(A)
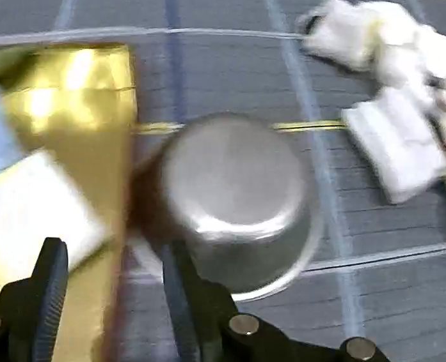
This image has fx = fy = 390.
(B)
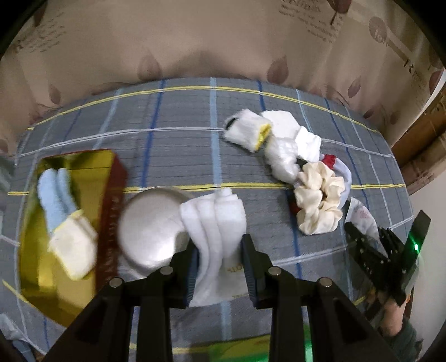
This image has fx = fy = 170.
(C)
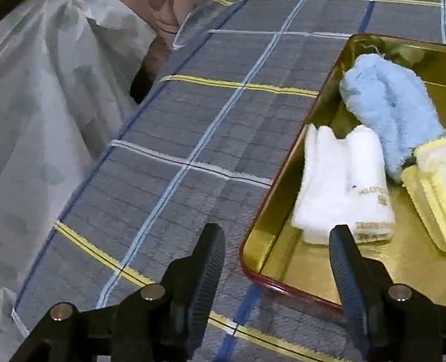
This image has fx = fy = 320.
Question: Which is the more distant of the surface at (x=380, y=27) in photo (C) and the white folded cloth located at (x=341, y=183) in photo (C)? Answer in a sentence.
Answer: Comparing the surface at (x=380, y=27) in photo (C) with the white folded cloth located at (x=341, y=183) in photo (C), the object at greater depth is the surface at (x=380, y=27) in photo (C).

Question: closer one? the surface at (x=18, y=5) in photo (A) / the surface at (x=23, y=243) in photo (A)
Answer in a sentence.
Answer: Depth-wise, of the surface at (x=18, y=5) in photo (A) and the surface at (x=23, y=243) in photo (A), the nearer is the surface at (x=23, y=243) in photo (A).

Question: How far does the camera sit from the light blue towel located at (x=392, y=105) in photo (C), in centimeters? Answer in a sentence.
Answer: The picture puts the light blue towel located at (x=392, y=105) in photo (C) at a depth of 21.1 cm.

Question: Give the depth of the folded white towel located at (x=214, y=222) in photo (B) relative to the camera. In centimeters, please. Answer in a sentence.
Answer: In camera coordinates, the folded white towel located at (x=214, y=222) in photo (B) has a depth of 11.6 cm.

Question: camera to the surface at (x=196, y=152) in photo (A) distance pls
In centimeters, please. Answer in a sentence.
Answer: Looking through the camera, the surface at (x=196, y=152) in photo (A) is about 22.3 cm away.

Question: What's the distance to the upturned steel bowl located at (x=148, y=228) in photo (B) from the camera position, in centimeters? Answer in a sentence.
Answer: Along the camera's viewing axis, the upturned steel bowl located at (x=148, y=228) in photo (B) is 16.3 cm out.

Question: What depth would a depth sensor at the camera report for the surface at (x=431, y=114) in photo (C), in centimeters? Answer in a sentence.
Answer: The depth of the surface at (x=431, y=114) in photo (C) is 19.1 cm.

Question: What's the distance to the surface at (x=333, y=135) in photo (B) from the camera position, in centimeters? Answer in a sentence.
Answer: The picture puts the surface at (x=333, y=135) in photo (B) at a depth of 32.1 cm.

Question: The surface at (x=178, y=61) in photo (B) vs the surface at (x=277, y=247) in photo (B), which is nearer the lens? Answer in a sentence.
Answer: From the camera's viewpoint, the closer of the surface at (x=178, y=61) in photo (B) and the surface at (x=277, y=247) in photo (B) is the surface at (x=277, y=247) in photo (B).

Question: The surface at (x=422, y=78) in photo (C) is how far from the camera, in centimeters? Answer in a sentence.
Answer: The picture puts the surface at (x=422, y=78) in photo (C) at a depth of 24.8 cm.

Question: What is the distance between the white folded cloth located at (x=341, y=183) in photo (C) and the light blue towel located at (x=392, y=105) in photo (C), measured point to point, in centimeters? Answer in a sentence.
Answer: The light blue towel located at (x=392, y=105) in photo (C) lies at a distance from the white folded cloth located at (x=341, y=183) in photo (C) of about 7.9 cm.

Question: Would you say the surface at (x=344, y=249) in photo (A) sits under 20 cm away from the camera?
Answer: no

